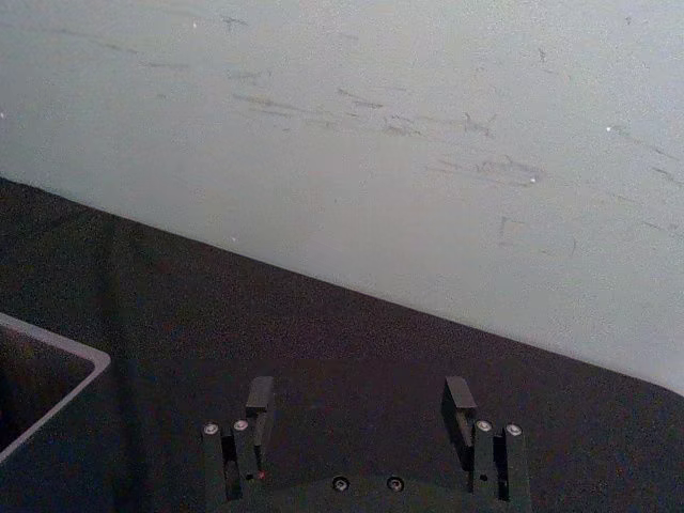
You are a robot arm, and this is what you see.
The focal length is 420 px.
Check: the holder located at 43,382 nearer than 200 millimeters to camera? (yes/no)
yes
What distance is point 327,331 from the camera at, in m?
Close to 0.370 meters.
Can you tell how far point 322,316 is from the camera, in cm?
Maybe 38.6 centimeters.
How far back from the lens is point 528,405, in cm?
Approximately 34.0 centimeters.
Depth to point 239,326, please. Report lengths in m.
Its depth is about 0.355 meters.
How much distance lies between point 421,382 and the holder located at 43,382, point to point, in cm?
About 26.2 centimeters.
